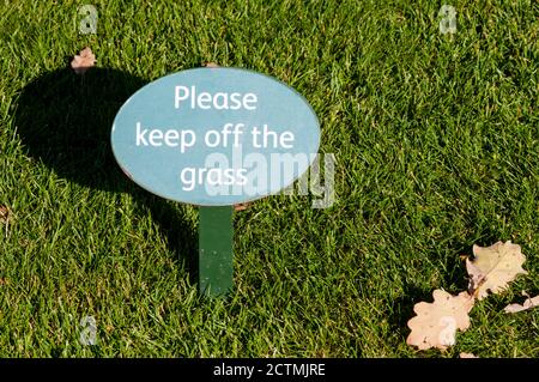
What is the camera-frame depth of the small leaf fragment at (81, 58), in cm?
359.2
